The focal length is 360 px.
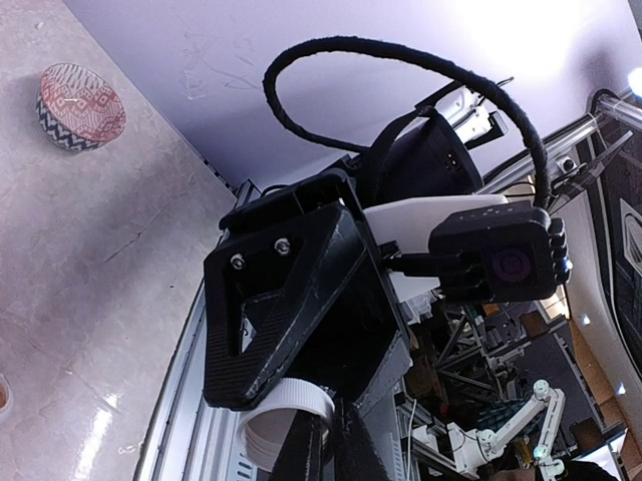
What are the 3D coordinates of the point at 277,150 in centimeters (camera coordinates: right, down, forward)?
(-8.5, -17.1, 65.5)

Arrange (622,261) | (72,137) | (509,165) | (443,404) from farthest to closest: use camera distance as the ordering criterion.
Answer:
(622,261) → (443,404) → (509,165) → (72,137)

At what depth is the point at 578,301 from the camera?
4677 mm

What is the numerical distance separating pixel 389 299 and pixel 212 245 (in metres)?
0.377

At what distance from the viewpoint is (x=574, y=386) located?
2.510 metres

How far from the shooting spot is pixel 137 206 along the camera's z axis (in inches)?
15.18

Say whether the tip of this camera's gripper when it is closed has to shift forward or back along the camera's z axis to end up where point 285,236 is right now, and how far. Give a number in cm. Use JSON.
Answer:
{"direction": "forward", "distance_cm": 3.4}

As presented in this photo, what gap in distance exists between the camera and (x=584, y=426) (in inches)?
83.44

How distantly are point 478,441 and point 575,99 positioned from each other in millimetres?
857

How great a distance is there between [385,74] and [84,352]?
1.966 feet

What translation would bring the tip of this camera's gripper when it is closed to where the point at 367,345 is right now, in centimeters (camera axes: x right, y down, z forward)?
(1.8, -0.6, 5.2)

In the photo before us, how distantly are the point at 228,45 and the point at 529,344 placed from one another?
3616mm

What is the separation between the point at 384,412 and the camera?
641 mm

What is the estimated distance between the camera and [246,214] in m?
0.155

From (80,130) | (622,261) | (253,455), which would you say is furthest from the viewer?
(622,261)

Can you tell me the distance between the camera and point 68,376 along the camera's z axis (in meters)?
0.214

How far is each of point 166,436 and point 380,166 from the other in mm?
284

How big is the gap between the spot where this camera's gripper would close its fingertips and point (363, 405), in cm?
2.4

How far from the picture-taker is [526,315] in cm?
334.5

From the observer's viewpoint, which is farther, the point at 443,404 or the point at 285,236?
the point at 443,404

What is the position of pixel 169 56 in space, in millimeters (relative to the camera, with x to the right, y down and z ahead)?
(-279, -336, 544)

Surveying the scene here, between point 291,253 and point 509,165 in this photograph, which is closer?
point 291,253

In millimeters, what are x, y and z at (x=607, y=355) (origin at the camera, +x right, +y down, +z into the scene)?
(4348, 1741, 3980)

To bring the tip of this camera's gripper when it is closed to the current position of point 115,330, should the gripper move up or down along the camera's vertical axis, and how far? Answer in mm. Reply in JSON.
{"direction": "down", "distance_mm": 30}

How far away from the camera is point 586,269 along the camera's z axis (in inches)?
166.76

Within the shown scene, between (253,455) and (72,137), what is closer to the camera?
(253,455)

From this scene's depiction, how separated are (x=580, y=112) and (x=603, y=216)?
4030 millimetres
